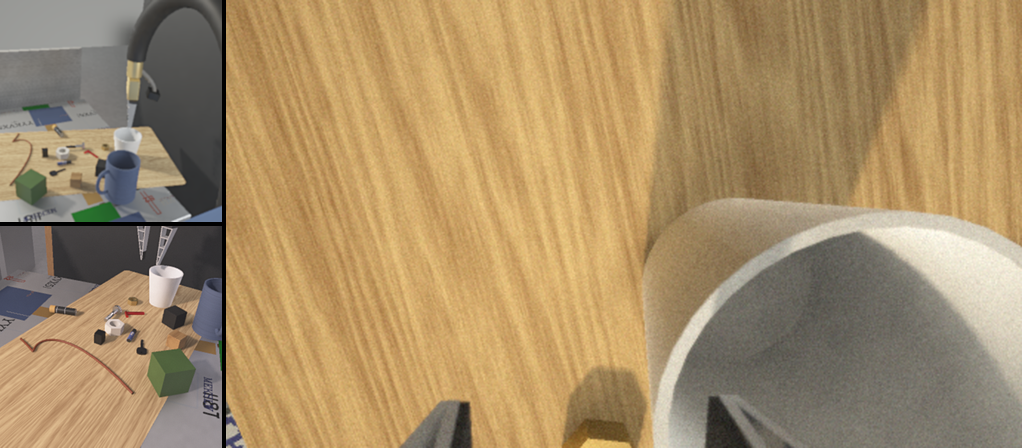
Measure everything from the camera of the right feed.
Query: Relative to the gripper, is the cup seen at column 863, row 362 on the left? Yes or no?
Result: no
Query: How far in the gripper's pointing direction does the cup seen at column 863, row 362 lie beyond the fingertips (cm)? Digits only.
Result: 5.9
